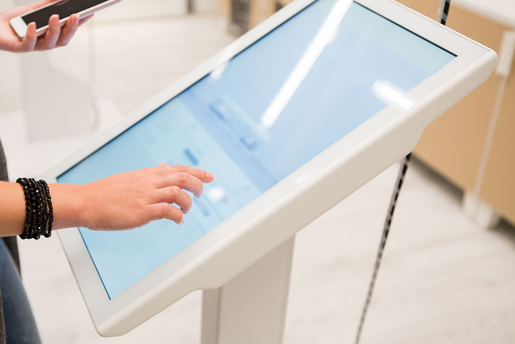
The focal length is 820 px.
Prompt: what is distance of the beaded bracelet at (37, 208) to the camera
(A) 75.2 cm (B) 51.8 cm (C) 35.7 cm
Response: A

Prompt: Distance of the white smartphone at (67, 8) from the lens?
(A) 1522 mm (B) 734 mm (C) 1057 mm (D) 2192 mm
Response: C

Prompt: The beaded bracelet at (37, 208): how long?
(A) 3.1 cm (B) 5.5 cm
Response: B

